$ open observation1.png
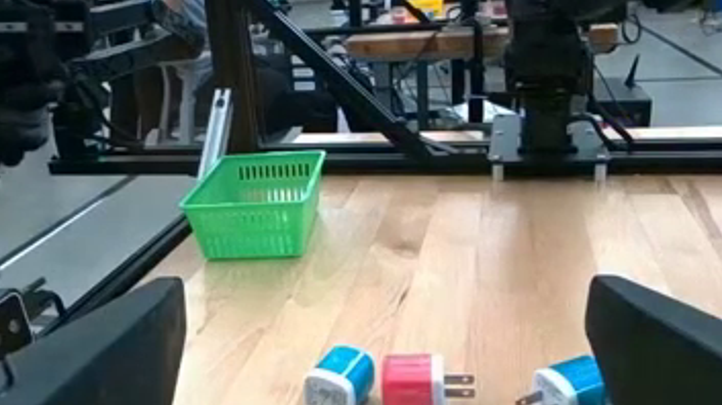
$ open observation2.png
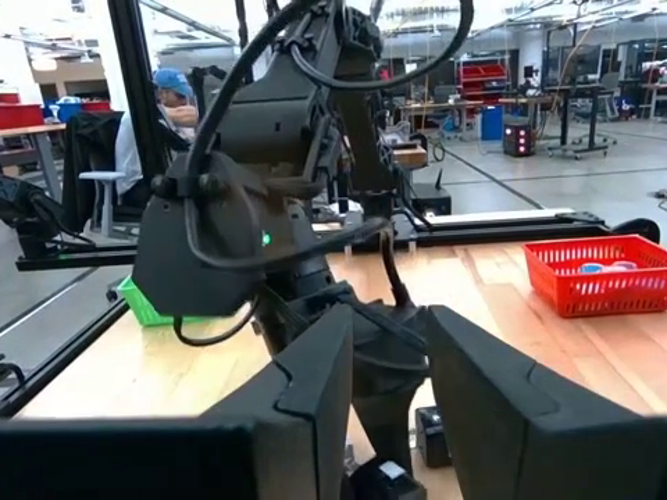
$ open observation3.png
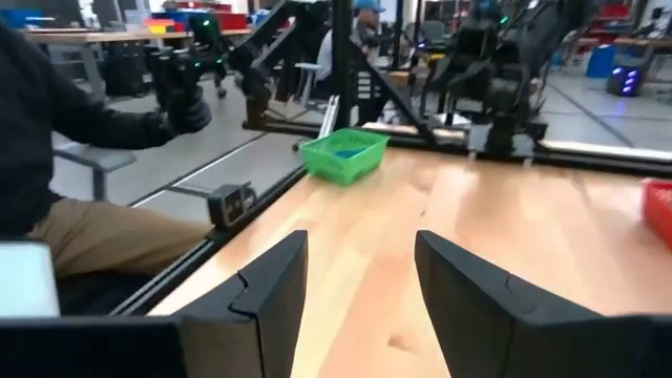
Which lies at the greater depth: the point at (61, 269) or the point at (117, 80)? The point at (117, 80).
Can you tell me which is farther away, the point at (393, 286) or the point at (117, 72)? The point at (117, 72).
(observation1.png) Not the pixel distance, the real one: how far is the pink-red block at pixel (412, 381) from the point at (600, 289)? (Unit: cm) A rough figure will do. 28 centimeters.
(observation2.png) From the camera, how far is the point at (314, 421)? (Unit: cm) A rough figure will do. 6 centimeters.
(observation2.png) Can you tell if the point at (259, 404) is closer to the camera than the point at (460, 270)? Yes.
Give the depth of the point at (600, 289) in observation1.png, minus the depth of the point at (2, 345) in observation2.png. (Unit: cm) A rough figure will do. -227 centimeters.
